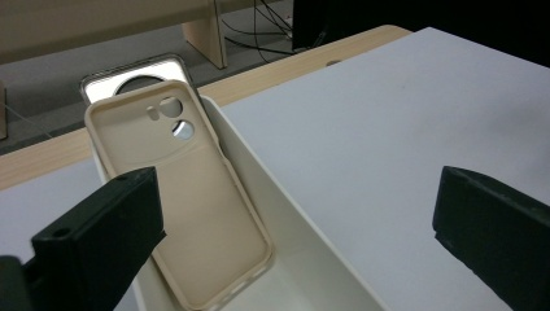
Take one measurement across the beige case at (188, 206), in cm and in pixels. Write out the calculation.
Actual span ≈ 17.3 cm
Edge pixels: (130, 92), (233, 294)
Span in pixels = √((233 - 130)² + (294 - 92)²) = 227 px
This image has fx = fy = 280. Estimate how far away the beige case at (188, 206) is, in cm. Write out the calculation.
Depth = focal length × actual span / span in pixels = 280 × 17.3 / 227 = 21.3 cm
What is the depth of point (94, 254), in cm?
6.0
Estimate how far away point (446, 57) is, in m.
0.50
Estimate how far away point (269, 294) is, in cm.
21.9
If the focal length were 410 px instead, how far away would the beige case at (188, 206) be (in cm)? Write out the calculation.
Depth = focal length × actual span / span in pixels = 410 × 17.3 / 227 = 31.2 cm
